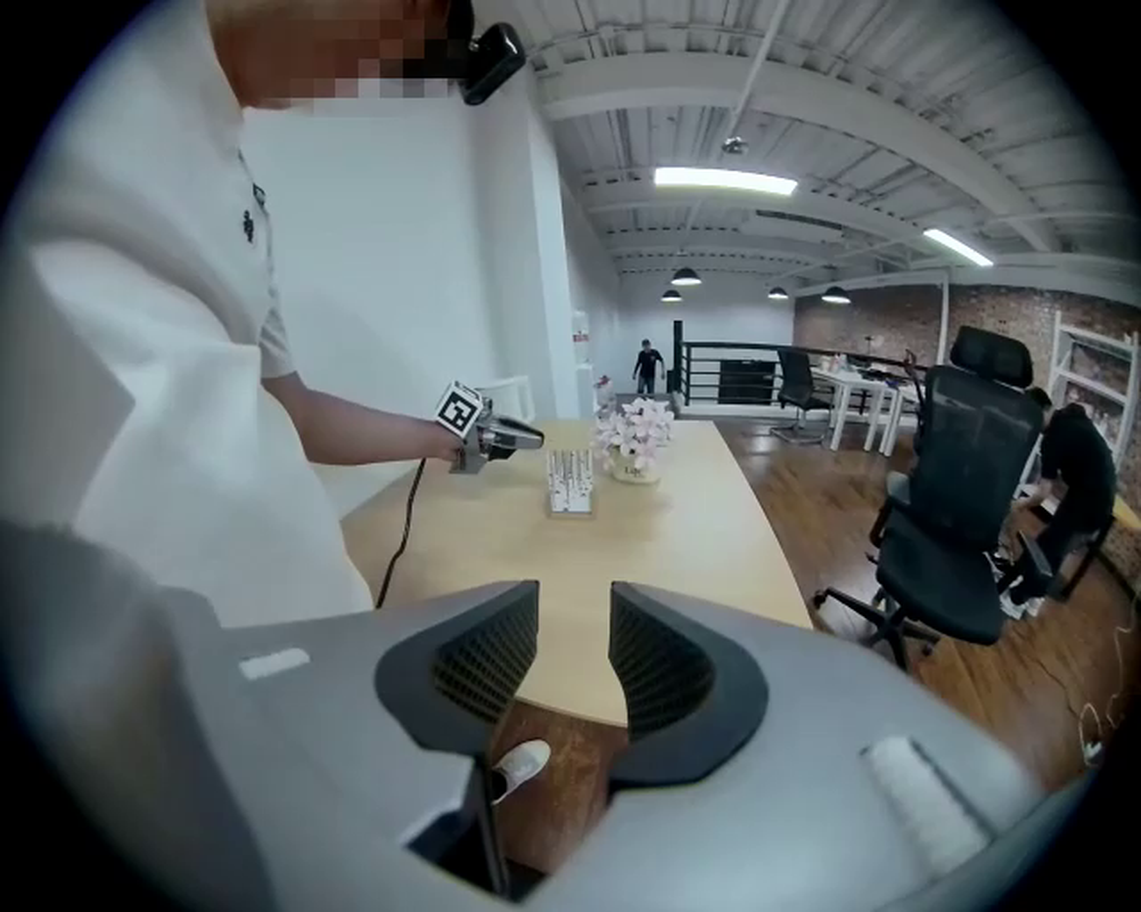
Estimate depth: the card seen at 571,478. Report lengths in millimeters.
Approximately 516 mm.
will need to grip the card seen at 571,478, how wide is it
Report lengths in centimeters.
Maybe 9 cm.
